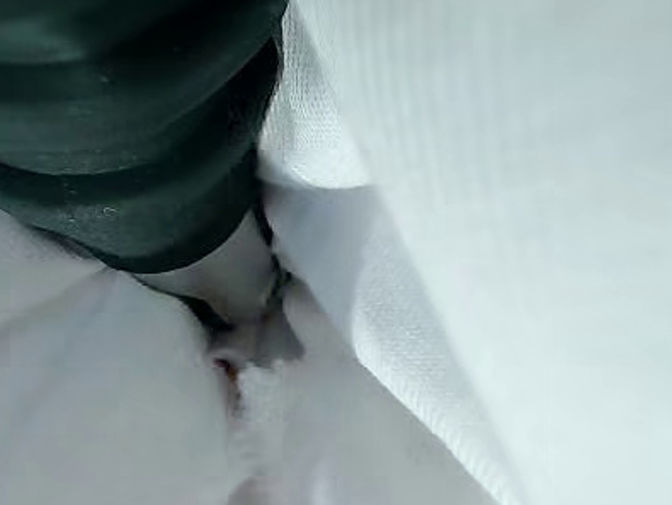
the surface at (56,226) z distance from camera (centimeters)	6.6
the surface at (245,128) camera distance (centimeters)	6.7
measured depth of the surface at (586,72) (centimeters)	4.8
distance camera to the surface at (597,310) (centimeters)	5.6
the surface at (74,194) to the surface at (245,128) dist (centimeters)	2.2
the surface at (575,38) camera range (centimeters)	4.8
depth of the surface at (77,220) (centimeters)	6.4
